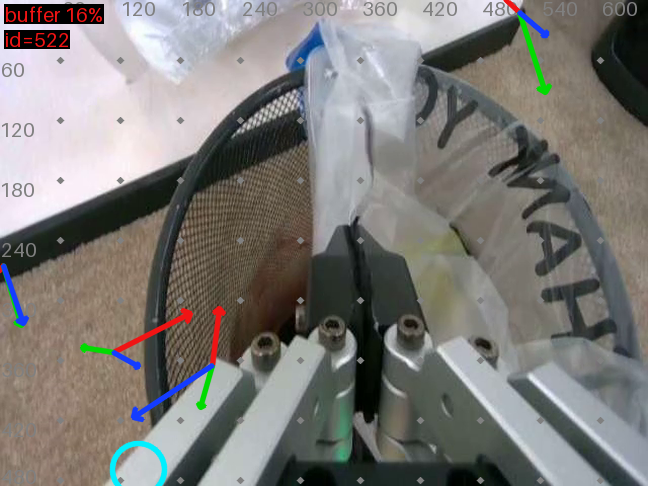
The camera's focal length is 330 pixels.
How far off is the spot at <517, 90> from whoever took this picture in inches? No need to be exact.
25 inches
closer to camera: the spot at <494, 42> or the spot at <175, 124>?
the spot at <175, 124>
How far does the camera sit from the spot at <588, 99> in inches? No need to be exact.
25 inches
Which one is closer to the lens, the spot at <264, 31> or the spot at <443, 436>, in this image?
the spot at <443, 436>
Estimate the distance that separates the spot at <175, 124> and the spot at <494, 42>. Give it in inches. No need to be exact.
23 inches
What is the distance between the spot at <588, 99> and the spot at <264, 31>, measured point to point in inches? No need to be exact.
26 inches
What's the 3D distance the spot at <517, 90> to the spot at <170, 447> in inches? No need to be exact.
29 inches
